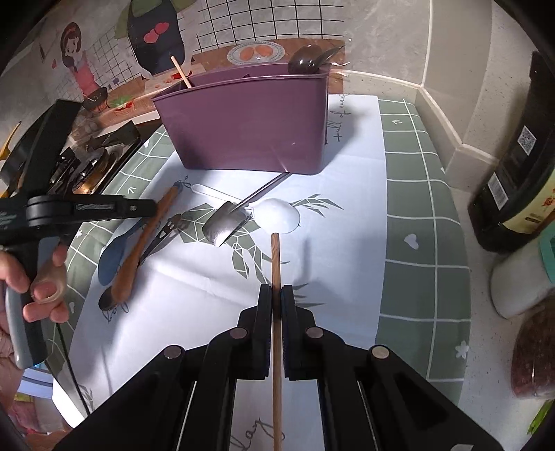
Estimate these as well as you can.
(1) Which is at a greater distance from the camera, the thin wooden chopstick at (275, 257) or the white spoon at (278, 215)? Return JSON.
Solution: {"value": "white spoon"}
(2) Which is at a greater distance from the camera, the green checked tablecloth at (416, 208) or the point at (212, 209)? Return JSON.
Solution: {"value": "point at (212, 209)"}
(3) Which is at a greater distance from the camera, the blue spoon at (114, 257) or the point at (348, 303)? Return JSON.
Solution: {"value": "blue spoon at (114, 257)"}
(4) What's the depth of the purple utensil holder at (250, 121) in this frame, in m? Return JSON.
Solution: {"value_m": 0.177}
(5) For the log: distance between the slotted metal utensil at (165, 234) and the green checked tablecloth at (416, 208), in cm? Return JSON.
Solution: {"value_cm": 25.8}
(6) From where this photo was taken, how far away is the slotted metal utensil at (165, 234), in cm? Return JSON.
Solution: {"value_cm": 20.6}
